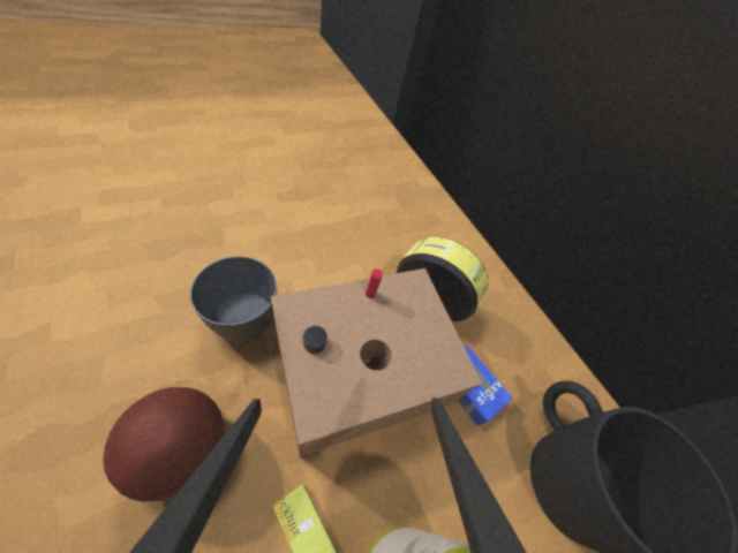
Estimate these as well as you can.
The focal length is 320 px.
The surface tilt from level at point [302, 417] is 0 deg.
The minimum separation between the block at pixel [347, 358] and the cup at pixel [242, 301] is 0.5 cm.
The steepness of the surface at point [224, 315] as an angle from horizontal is 1 deg.
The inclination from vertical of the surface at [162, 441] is 74 deg.
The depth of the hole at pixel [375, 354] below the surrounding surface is 4.1 cm.
